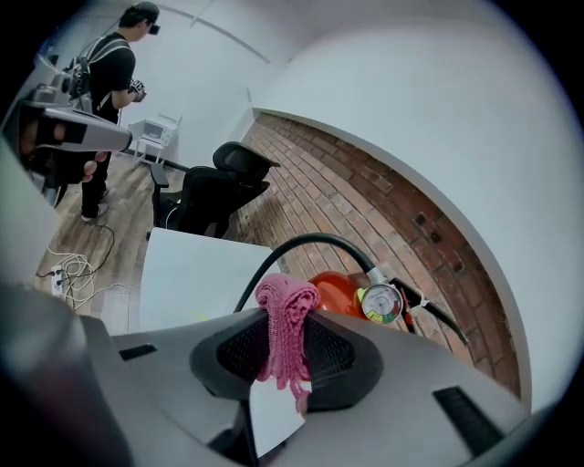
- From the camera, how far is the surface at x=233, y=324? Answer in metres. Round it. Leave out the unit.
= 0.07
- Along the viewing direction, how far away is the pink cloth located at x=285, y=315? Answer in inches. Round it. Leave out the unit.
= 4
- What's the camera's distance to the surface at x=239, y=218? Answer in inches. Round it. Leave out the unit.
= 48
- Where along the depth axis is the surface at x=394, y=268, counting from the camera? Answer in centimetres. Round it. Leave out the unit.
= 40
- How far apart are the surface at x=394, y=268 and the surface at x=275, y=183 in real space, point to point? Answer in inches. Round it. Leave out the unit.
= 34
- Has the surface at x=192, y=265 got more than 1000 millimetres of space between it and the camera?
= no
